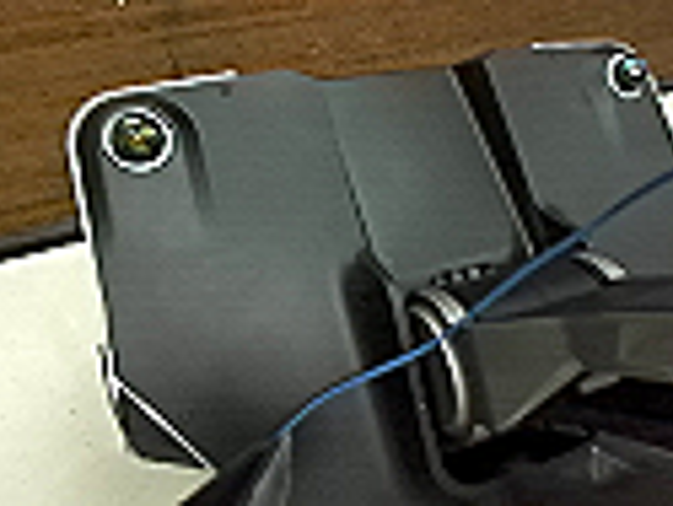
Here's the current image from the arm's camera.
Looking at this photo, what's the depth of pixel x=201, y=261? I need it in cm. Format: JSON

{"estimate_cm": 41.3}

Could you work out the distance between pixel x=266, y=239 and pixel x=584, y=368? I need it in cm. Format: JSON

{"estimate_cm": 26.6}

Please tell me the depth of pixel x=266, y=239 as seen from the camera. I need it in cm. Format: JSON

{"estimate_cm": 42.6}

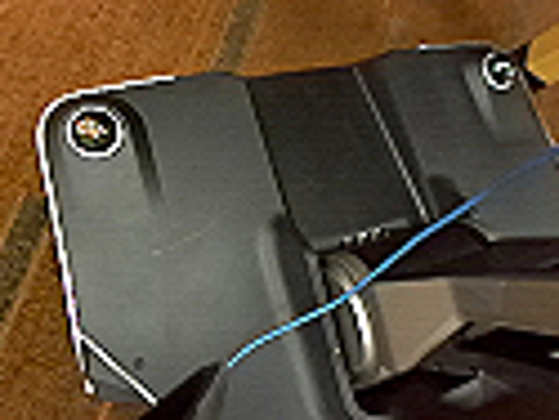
Looking at this photo, what's the depth of pixel x=105, y=113? I need it in cm. Format: JSON

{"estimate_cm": 41.1}

Could you work out the distance between pixel x=109, y=42 and pixel x=315, y=212? I need it in cm. Format: JSON

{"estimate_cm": 50.4}

Please tell me the depth of pixel x=109, y=42 as seen from the camera. I need it in cm. Format: JSON

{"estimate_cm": 70.6}

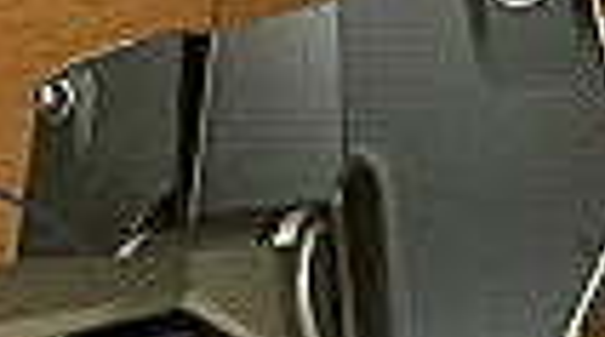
Looking at this photo, what's the depth of pixel x=202, y=151? I need it in cm. Format: JSON

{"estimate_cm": 57.1}

Could you work out the distance between pixel x=293, y=54 and pixel x=499, y=311? I need it in cm. Format: JSON

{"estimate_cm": 33.3}

Please tell me the depth of pixel x=493, y=328 as seen from the camera. I need it in cm. Format: JSON

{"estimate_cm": 37.1}

